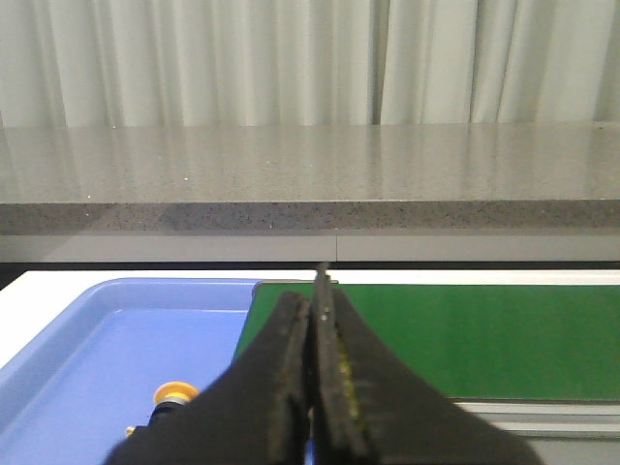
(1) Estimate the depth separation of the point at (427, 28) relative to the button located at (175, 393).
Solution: 72.3 cm
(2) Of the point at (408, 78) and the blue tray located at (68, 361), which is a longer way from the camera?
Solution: The point at (408, 78)
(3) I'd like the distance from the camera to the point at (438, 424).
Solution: 6.4 cm
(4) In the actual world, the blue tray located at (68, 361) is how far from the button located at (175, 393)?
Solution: 15.7 cm
